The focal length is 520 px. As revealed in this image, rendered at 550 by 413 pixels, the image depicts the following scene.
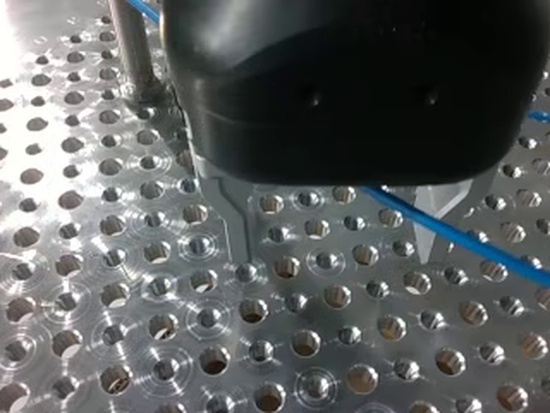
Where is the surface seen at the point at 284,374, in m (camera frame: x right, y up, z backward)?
(0.003, -0.050, -0.156)

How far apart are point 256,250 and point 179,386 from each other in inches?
2.06

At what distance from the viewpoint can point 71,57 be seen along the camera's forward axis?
24.7 cm

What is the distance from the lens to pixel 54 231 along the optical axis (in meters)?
0.19

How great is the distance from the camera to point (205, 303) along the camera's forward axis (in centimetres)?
17.0

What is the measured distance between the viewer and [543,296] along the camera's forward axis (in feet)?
0.57

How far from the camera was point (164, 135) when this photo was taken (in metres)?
0.22

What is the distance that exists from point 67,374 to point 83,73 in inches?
5.50

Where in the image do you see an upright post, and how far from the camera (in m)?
[133, 52], 0.212 m

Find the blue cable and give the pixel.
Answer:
(530,272)

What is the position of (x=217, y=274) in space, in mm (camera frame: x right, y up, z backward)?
(-19, -23, -177)

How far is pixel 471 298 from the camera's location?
0.17m

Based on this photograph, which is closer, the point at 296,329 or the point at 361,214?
the point at 296,329

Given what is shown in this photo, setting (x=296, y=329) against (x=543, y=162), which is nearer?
(x=296, y=329)

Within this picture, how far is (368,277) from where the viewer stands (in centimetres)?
17.7

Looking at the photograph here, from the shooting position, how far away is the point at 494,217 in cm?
19.4

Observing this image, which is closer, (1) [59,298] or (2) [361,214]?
(1) [59,298]

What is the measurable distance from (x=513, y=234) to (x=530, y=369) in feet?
0.17
